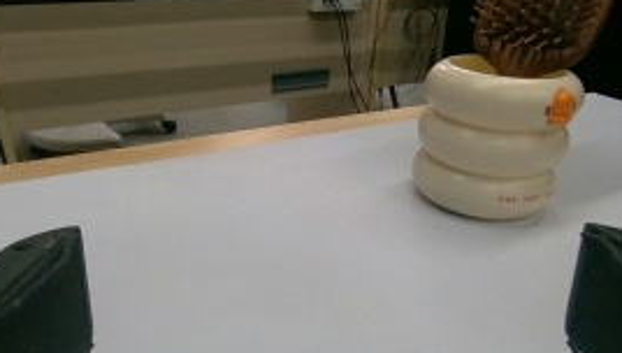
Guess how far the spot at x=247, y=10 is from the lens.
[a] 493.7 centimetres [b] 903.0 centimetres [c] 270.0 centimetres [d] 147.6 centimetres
[d]
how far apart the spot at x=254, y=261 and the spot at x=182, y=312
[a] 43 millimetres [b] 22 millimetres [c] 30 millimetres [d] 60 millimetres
[d]
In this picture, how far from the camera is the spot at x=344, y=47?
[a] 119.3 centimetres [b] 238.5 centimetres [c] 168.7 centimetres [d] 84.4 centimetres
[c]
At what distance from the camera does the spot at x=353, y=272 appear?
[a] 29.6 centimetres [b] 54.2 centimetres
[a]
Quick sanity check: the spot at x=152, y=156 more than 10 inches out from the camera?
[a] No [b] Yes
[b]
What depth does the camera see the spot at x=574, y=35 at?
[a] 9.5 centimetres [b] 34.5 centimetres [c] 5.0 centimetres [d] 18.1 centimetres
[b]
